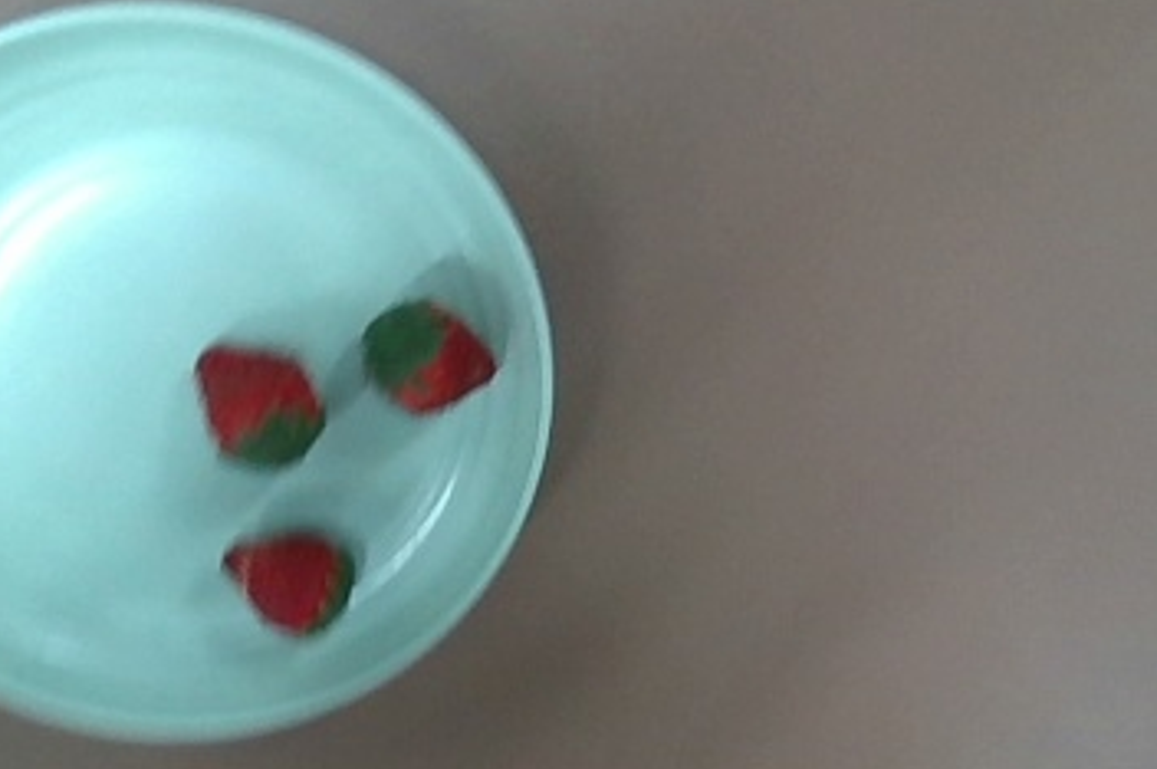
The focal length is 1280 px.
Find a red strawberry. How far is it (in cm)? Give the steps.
Pixel: (425, 353)
Endpoints: (382, 314), (463, 395)
Apparent size = √((463 - 382)² + (395 - 314)²) = 115 px
Actual size ≈ 3.2 cm
Distance = focal length · actual size / apparent size = 1280 · 3.2 / 115 = 35.6 cm
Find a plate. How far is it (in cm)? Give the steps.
Pixel: (110, 188)
Endpoints: (157, 4), (157, 741)
Apparent size = 741 - 4 = 737 px
Actual size ≈ 19.8 cm
Distance = focal length · actual size / apparent size = 1280 · 19.8 / 737 = 34.4 cm
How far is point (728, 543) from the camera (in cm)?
42.8
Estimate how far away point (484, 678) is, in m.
0.42
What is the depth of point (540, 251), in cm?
37.8
